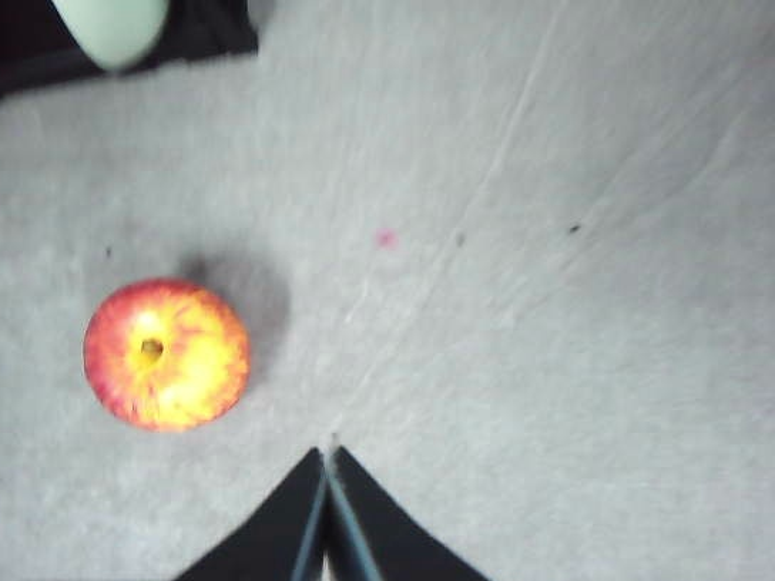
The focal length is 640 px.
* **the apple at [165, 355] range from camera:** 29.2 cm
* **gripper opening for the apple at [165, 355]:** 7.7 cm
